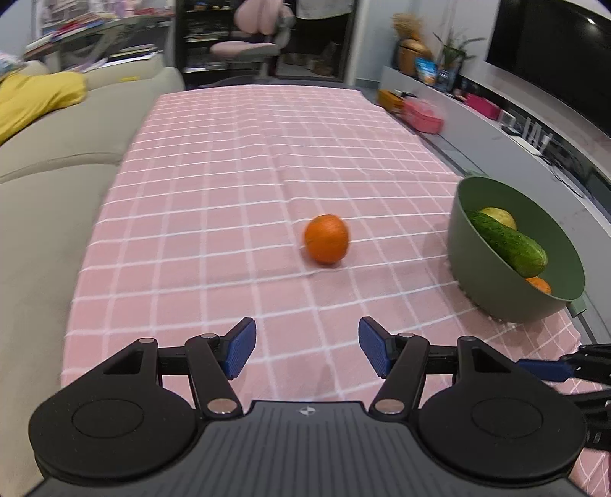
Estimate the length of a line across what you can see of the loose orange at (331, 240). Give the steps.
Actual size ~ 4.6 cm
Edges: (302, 240), (350, 240)
Size in the image = 350 - 302 = 48 px
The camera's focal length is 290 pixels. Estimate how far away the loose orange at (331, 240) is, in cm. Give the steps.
Depth = focal length * actual size / size in the image = 290 * 4.6 / 48 = 27.8 cm
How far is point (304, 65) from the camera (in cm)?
312.3
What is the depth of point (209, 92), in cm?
67.3
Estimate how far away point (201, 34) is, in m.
1.757
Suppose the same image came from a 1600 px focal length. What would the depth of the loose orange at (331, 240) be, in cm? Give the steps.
Depth = focal length * actual size / size in the image = 1600 * 4.6 / 48 = 153.3 cm
